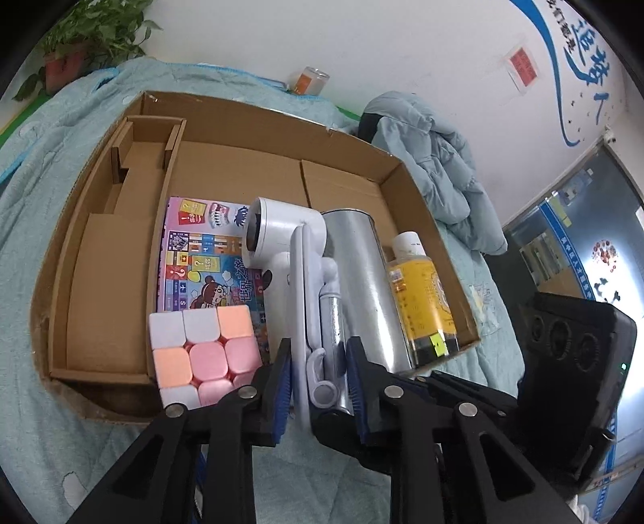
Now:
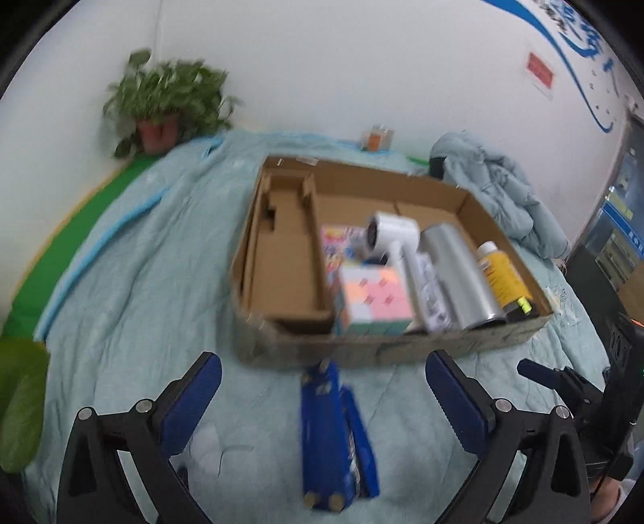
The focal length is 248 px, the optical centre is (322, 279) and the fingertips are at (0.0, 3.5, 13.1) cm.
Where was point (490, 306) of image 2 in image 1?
[392, 348]
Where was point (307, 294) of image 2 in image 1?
[130, 330]
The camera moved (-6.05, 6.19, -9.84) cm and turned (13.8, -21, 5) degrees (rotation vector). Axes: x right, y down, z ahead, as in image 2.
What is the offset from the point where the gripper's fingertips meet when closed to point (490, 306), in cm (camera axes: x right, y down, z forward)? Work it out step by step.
Match in image 1: (392, 348)
Lens distortion: significant, but it mostly cancels in the depth
With the camera's turn undone = (392, 348) rotated by (-13.8, 21, -5) degrees = (536, 430)
Disparity in y = 430 − 306 = 124 px
Pixels from centre = 430 − 279 = 151 px
Depth = (focal length × move down − pixels from centre × move ahead) / disparity = (248 × 6.19 − 151 × (-9.84)) / 124 = (1535.12 − (-1485.84)) / 124 = 3020.96 / 124 = 24.4 cm
Right of the camera ≈ 20.1 cm
Down from the camera ≈ 3.3 cm
From the fingertips = (right, down, depth) − fingertips = (20.1, 3.3, 24.4) − (0.0, 3.5, 13.1) = (20.1, -0.2, 11.3) cm
Between the fingers? no
